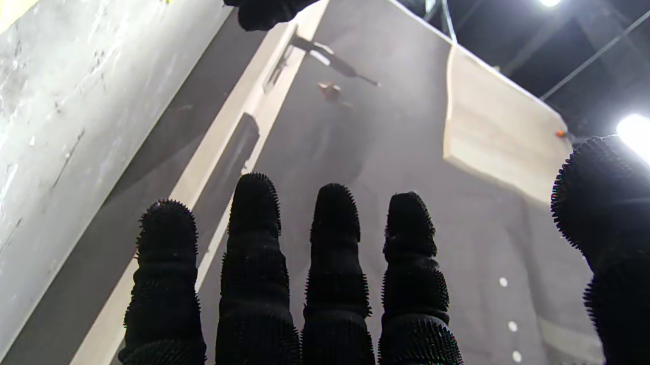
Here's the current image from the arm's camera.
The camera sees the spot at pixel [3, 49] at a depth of 0.219 meters.
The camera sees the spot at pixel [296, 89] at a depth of 0.751 meters.
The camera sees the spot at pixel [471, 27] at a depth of 3.841 meters.
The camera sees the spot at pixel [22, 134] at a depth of 0.268 meters.
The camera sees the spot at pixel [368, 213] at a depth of 0.664 meters.
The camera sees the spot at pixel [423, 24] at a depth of 1.135 meters.
